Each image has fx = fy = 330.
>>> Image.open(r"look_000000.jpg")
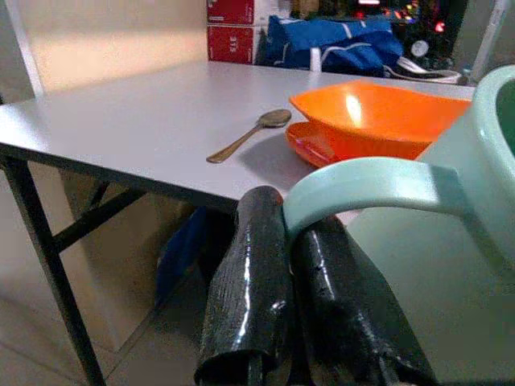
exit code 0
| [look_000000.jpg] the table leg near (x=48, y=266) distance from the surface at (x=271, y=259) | 640 mm |
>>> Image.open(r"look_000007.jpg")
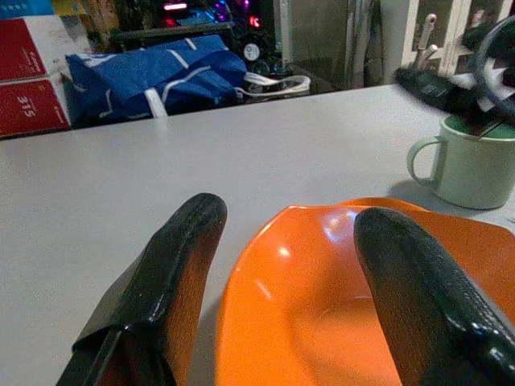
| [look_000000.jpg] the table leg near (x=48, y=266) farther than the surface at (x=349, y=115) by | 199 mm |
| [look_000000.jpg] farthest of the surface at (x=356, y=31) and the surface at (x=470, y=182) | the surface at (x=356, y=31) |
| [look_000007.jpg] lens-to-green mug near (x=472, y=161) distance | 314 mm |
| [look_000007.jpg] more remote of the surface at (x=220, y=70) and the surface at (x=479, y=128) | the surface at (x=220, y=70) |
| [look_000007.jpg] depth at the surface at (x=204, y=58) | 707 mm |
